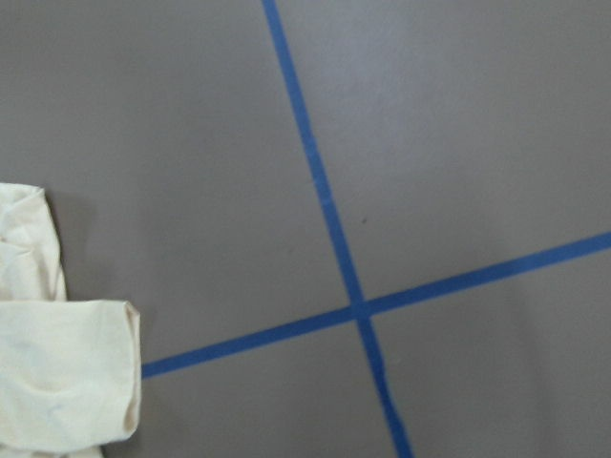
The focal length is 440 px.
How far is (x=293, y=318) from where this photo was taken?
0.971ft

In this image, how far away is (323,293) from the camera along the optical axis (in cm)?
29.5

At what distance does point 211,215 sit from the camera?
320mm

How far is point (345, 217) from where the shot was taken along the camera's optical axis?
0.303m

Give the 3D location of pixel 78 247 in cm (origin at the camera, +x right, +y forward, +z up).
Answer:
(-17.3, 33.5, -1.5)

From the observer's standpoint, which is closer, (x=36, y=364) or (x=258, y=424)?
(x=258, y=424)

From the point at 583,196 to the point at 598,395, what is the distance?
0.396 ft

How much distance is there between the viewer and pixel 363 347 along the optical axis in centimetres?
28.5

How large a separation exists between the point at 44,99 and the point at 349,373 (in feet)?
1.073

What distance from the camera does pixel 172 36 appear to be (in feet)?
1.162

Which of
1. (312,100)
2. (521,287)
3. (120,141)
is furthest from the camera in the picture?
(120,141)

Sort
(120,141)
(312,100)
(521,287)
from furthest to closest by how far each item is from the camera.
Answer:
(120,141) → (312,100) → (521,287)

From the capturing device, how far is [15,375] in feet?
1.041

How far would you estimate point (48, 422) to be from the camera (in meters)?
0.299

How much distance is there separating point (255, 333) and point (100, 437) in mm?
119

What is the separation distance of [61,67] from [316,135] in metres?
0.228

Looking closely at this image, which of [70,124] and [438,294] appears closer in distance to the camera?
[438,294]

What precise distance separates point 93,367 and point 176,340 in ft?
0.198

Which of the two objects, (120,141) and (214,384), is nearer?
(214,384)

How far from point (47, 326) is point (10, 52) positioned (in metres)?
0.244

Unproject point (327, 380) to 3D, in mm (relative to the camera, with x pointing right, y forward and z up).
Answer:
(14, 285, -99)

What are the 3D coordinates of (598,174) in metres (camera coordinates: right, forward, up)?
(0.185, 0.280, 0.034)

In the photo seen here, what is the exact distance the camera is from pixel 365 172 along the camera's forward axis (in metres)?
0.306
